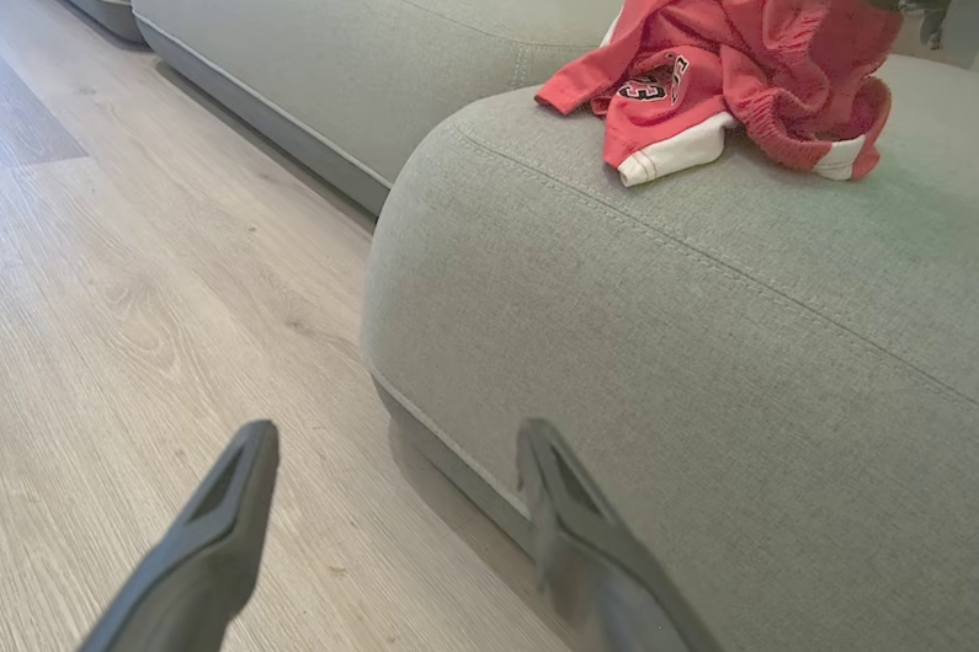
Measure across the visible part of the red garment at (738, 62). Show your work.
Actual span ~ 17.6 cm
Edge pixels: (574, 62), (882, 62)
Span in pixels = 882 - 574 = 308 px
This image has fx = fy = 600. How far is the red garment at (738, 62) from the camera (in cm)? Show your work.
Distance from the camera = focal length * actual span / span in pixels = 600 * 17.6 / 308 = 34.3 cm
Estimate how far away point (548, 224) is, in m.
0.368
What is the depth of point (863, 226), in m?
0.312
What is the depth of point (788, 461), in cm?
29.1
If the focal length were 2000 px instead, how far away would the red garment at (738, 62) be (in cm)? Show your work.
Distance from the camera = focal length * actual span / span in pixels = 2000 * 17.6 / 308 = 114.3 cm
